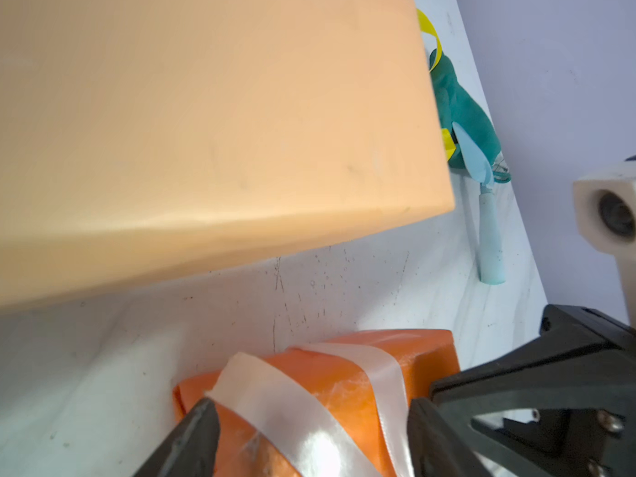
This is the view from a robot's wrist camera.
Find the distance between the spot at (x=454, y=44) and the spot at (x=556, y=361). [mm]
468 mm

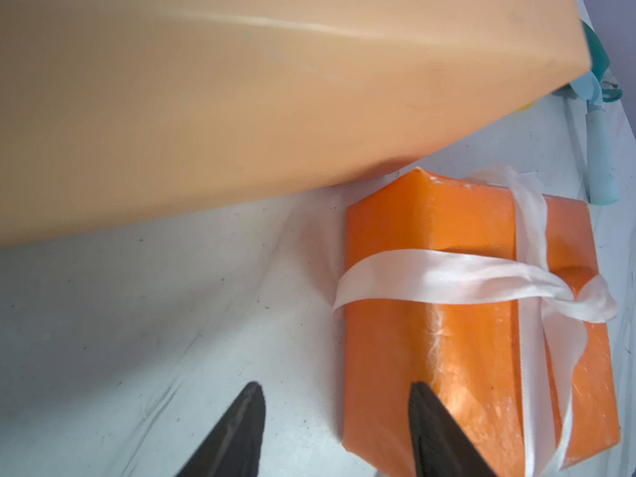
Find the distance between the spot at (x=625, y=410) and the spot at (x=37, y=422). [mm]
492 mm

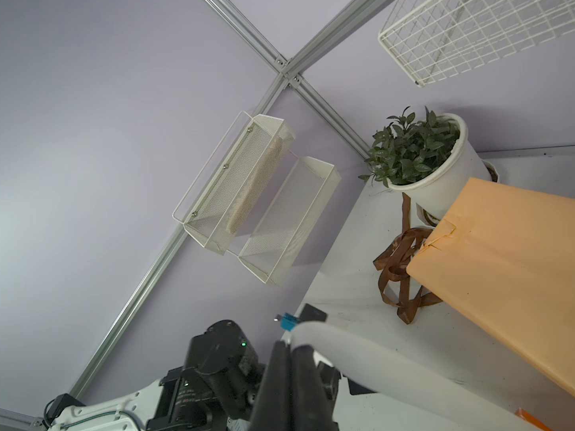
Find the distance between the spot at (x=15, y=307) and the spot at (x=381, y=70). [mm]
925 mm

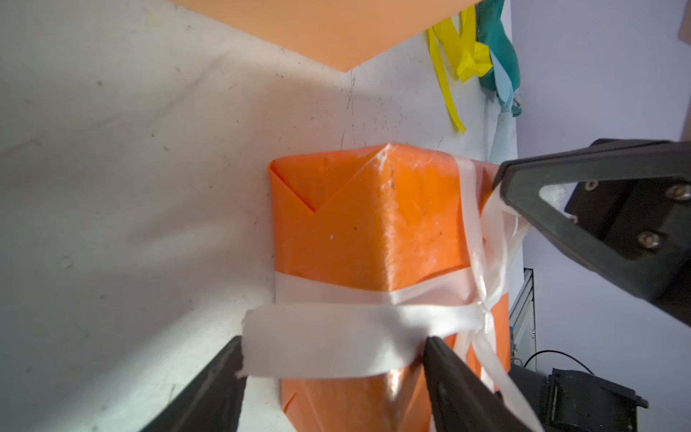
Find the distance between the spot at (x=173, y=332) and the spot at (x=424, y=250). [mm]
113 mm

